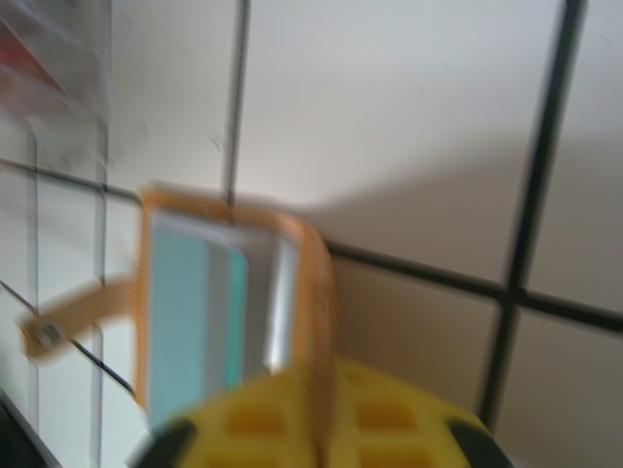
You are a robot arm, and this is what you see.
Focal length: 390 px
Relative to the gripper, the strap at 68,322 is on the left.
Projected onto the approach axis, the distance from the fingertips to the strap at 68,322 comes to 2 inches.
